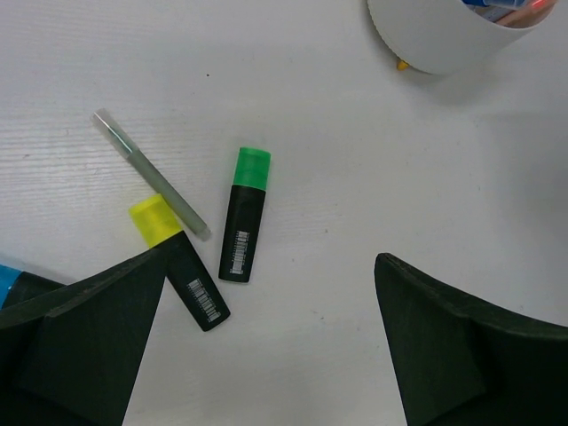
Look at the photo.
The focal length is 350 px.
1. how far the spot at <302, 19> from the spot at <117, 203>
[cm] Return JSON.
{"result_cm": 23.1}
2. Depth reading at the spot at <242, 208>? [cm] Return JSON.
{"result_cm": 26.5}
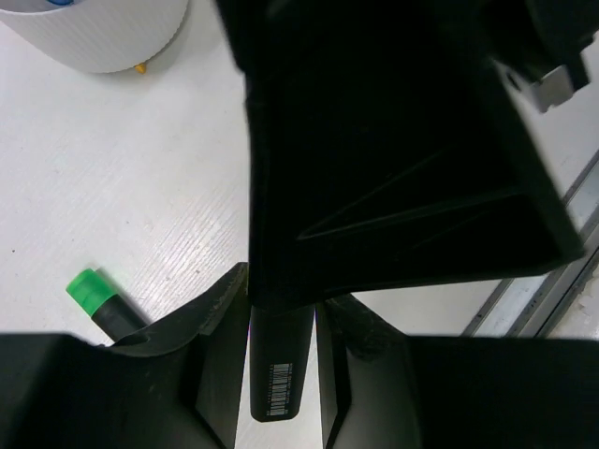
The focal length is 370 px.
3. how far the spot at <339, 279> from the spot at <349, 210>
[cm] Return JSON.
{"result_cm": 2.2}
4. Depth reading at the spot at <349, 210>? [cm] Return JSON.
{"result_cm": 7.7}
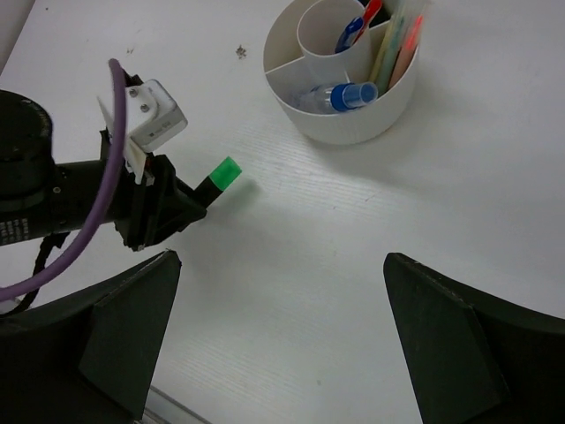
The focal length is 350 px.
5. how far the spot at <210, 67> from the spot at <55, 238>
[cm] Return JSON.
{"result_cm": 30.7}
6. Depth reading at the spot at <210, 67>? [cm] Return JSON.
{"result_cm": 48.6}
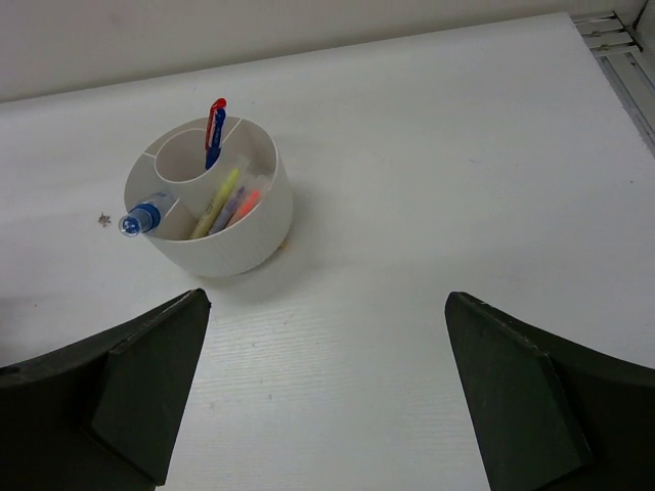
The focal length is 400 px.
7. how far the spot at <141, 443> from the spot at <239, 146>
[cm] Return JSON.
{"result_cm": 33.6}
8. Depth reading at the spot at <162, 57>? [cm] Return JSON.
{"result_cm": 59.1}
